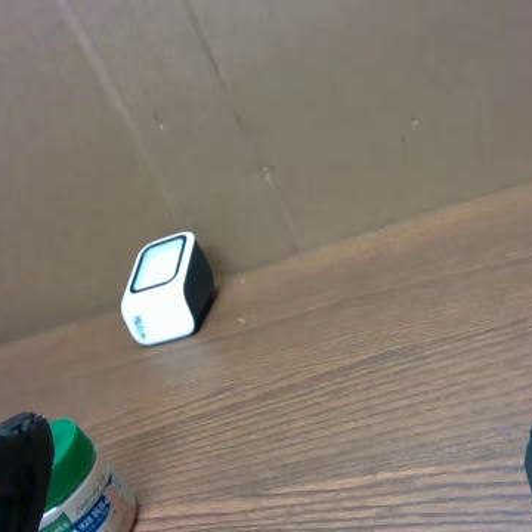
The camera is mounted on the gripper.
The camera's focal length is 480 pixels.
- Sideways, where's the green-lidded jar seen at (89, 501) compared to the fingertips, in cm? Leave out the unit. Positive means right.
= -13.9
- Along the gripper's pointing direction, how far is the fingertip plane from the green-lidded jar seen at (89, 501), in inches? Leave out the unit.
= 5.7
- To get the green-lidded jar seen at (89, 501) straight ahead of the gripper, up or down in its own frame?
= down
